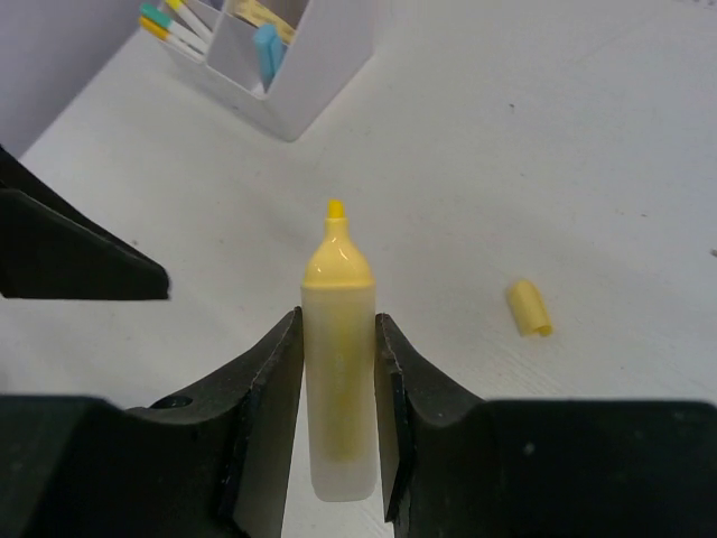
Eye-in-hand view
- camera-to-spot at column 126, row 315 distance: 44 cm
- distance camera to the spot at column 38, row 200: 17 cm
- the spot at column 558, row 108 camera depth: 40 cm
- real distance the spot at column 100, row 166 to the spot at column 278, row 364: 54 cm
